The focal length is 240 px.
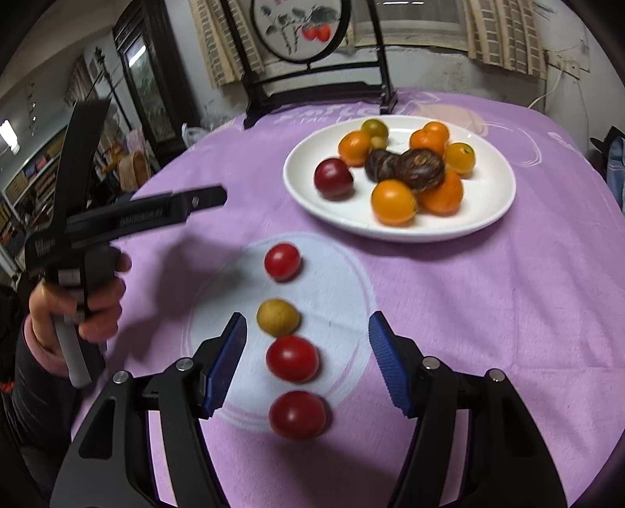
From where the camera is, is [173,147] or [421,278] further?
[173,147]

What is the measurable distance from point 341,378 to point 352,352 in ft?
0.060

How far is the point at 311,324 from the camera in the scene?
6.43 inches

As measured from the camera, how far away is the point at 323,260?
0.648 ft

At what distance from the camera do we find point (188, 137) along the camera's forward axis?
3.537 ft

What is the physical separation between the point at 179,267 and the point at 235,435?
186 mm

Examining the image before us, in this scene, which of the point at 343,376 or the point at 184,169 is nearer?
the point at 343,376

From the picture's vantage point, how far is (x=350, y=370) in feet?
0.443

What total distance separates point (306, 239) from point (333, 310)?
77 mm

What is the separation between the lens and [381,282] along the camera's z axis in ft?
0.558

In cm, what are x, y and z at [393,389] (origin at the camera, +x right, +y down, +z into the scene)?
(3.2, 5.1, 7.7)

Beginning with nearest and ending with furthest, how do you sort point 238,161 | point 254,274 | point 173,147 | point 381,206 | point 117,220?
point 117,220, point 381,206, point 254,274, point 238,161, point 173,147

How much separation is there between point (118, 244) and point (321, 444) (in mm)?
424

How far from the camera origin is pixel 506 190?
16.3 cm

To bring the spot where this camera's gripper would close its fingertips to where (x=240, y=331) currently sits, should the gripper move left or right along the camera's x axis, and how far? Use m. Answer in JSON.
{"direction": "left", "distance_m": 0.033}

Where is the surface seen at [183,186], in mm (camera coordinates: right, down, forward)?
(-223, -121, 371)

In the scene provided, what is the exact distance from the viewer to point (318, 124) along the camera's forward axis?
398 millimetres

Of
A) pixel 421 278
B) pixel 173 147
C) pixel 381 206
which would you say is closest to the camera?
pixel 421 278

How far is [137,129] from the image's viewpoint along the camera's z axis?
4.437 feet

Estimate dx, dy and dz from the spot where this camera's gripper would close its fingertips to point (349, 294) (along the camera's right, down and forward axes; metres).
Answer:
(0.028, -0.008, 0.043)

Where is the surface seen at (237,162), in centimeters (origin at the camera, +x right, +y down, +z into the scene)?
(-12.4, -16.1, 38.1)

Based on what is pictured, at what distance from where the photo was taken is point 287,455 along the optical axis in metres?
0.105

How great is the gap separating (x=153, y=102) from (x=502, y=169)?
190.1 cm

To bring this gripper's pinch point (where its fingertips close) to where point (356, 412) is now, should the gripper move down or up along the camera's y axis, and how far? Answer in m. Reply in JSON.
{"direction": "down", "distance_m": 0.054}

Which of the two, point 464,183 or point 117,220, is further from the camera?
point 464,183

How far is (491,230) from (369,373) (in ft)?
0.529

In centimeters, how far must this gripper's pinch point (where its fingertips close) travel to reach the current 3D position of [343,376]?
4.3
